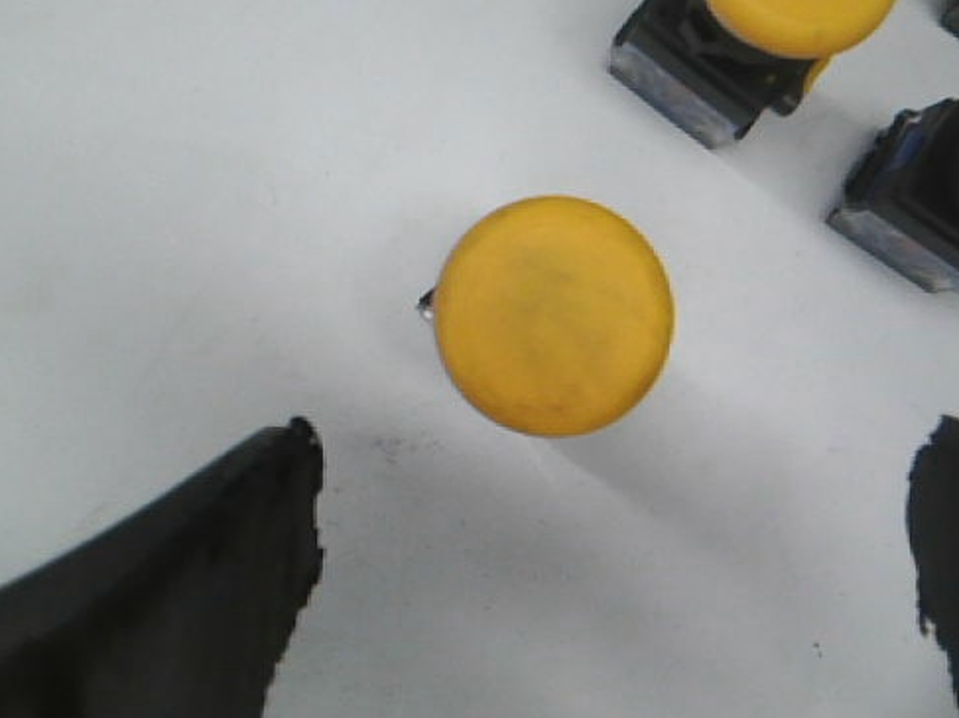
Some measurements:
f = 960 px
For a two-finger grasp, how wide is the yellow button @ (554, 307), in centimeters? Maybe 3.7 centimeters.
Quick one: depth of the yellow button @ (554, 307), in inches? The camera is 5.9 inches from the yellow button @ (554, 307).
